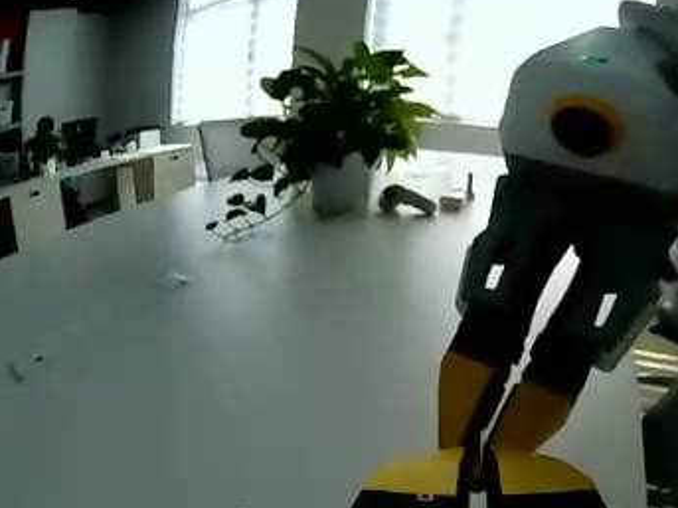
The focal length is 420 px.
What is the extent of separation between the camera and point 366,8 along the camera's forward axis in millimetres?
2448

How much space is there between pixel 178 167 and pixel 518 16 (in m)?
2.65

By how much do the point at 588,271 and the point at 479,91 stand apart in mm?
2430

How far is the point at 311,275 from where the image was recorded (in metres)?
0.58

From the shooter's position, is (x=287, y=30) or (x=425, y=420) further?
(x=287, y=30)

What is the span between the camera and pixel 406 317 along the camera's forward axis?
46.0cm

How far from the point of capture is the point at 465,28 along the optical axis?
86.17 inches

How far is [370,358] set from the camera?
1.276 feet

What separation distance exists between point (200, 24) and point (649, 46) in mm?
4357

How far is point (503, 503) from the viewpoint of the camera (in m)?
0.07

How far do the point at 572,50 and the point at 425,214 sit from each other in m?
0.76

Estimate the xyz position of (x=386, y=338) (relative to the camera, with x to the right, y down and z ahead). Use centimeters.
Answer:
(4.7, 8.6, 42.0)

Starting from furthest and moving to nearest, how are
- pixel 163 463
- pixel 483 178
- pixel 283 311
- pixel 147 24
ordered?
pixel 147 24
pixel 483 178
pixel 283 311
pixel 163 463

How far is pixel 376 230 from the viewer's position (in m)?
0.77

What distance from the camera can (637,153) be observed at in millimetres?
112

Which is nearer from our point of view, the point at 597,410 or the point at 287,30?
the point at 597,410

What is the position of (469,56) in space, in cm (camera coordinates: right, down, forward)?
(70.7, -119.2, 222.6)
